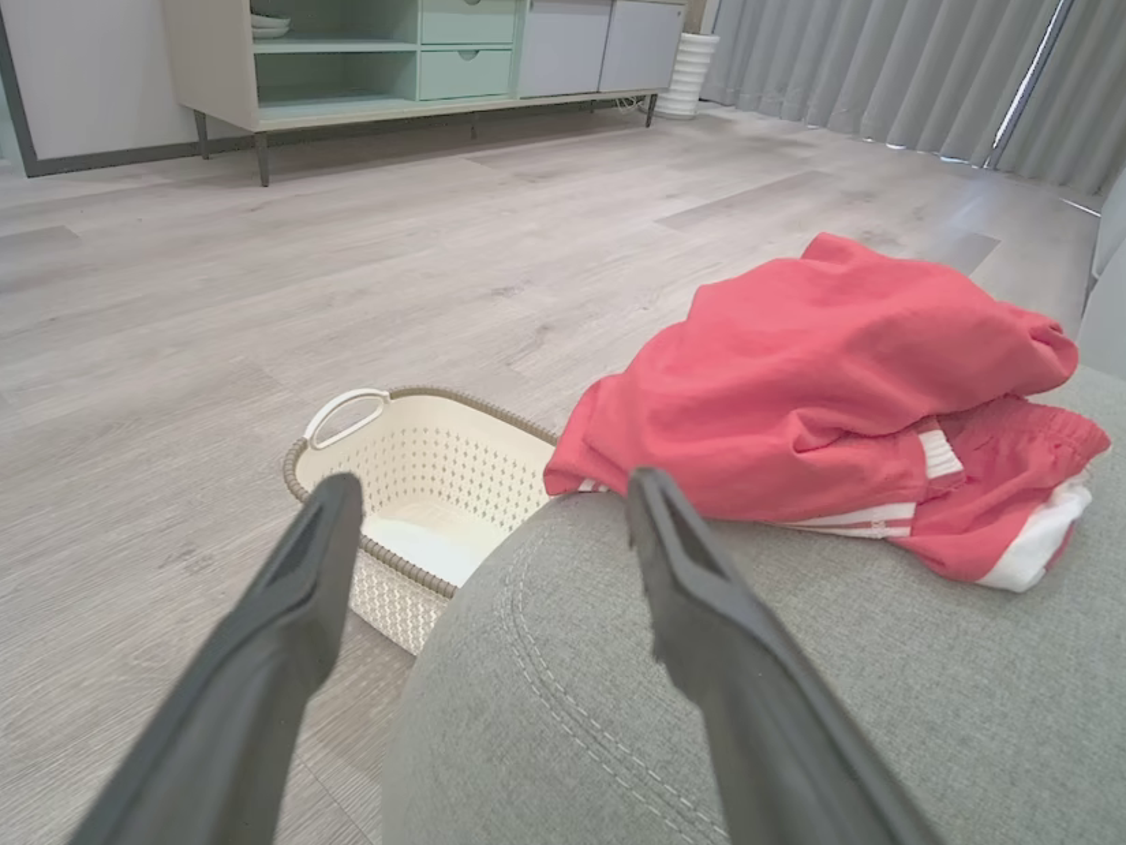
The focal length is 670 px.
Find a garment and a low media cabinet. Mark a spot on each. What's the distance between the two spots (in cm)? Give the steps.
Garment: pixel (820, 389), depth ≈ 26.5 cm
Low media cabinet: pixel (408, 36), depth ≈ 189.0 cm
Gap across the image ≈ 117.8 cm
Depth gap = 189.0 − 26.5 = 162.5 cm
Distance = √(gap across the image² + depth gap²) = √(117.8² + 162.5²) = 200.7 cm
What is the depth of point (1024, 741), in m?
0.21
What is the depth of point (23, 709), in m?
0.56
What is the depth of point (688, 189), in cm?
215.5
